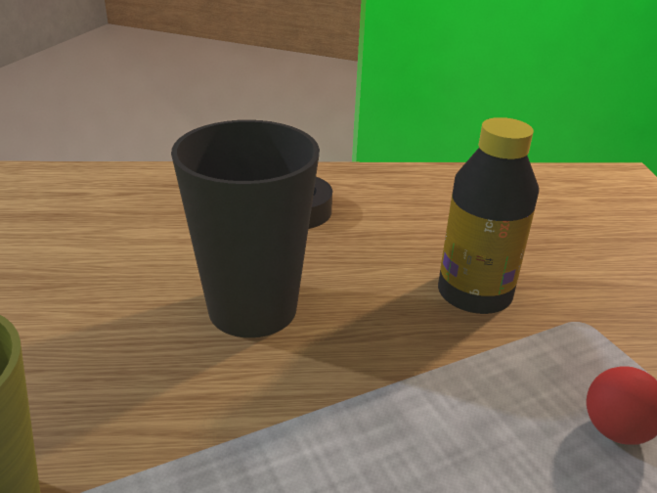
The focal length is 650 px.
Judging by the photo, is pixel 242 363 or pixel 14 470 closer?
pixel 14 470

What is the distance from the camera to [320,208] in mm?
506

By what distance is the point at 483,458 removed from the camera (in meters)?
0.331

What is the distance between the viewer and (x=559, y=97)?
162.8 cm

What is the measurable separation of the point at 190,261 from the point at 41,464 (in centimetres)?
17.9

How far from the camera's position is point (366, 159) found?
1.691 m

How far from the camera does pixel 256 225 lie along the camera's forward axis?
13.72 inches

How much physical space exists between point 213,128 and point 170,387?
151 mm

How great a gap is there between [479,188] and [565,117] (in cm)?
140.6

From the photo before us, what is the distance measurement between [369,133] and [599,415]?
4.504ft

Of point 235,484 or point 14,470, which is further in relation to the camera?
point 235,484

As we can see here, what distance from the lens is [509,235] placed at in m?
0.397

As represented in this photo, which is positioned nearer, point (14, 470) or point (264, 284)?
point (14, 470)

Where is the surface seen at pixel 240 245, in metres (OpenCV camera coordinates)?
(-0.048, -0.001, 0.356)

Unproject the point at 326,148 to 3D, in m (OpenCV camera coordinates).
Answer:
(-0.010, -0.391, 2.605)

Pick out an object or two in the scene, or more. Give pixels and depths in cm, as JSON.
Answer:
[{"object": "ball", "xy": [628, 405], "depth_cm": 31.9}, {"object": "cup", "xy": [247, 218], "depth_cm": 34.5}, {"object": "bottle", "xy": [490, 220], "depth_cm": 39.1}]

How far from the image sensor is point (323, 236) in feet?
1.648

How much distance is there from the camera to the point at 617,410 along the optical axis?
1.054 ft
